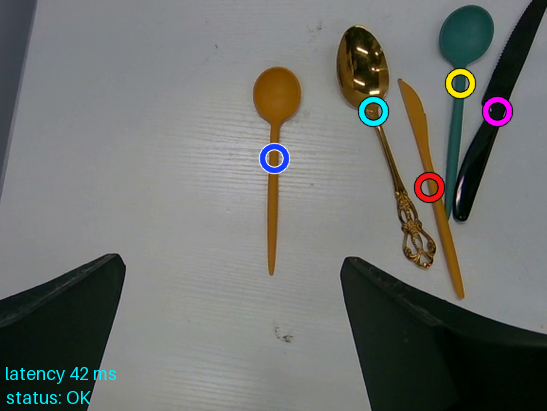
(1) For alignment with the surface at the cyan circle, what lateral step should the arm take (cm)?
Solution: Should be 11 centimetres to the right.
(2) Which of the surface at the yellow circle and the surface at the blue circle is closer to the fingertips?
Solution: The surface at the blue circle is nearest.
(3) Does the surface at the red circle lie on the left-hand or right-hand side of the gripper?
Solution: Going by the photo, right.
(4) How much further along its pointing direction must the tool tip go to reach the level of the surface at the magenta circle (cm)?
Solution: Looks like 18 centimetres.
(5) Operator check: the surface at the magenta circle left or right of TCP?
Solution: right
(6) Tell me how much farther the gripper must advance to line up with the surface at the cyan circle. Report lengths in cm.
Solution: 19 centimetres more.
